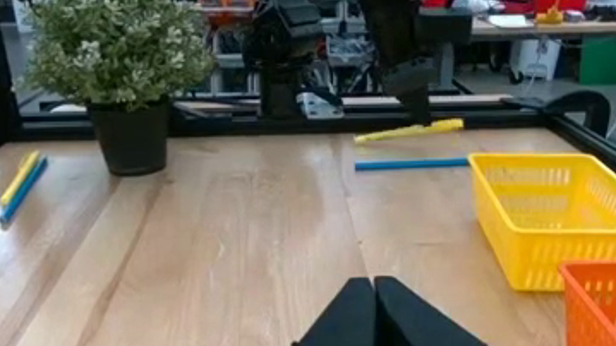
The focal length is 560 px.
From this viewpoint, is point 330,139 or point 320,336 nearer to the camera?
point 320,336

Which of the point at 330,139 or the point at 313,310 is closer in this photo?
the point at 313,310

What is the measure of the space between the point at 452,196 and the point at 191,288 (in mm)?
283

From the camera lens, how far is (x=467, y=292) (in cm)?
39.6

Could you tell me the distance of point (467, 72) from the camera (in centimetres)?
540.1

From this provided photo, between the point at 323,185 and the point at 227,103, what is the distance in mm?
281

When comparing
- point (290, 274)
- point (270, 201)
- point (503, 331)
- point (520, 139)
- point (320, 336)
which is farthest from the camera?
point (520, 139)

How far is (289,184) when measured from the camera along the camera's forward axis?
0.59 metres

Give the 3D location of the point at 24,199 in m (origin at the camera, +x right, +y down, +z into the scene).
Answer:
(-0.286, 0.027, 0.560)

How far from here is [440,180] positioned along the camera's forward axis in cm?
59.4

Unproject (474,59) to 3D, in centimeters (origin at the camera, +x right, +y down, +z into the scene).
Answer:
(167.2, -113.7, 556.9)

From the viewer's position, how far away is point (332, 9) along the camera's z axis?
241.8 centimetres

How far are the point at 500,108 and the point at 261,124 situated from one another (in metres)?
0.35

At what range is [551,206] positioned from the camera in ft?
1.64

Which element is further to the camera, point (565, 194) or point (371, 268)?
point (565, 194)

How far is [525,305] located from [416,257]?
0.311 ft

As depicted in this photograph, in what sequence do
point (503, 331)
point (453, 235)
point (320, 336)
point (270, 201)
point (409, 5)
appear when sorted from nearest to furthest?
1. point (320, 336)
2. point (503, 331)
3. point (453, 235)
4. point (270, 201)
5. point (409, 5)

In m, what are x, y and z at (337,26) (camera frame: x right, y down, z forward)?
(0.128, -0.630, 2.420)

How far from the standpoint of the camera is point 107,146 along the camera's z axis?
1.952ft

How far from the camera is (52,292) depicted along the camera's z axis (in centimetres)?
40.4

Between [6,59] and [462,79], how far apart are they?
487.5cm

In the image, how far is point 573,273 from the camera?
0.32 metres

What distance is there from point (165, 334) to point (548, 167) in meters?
0.36
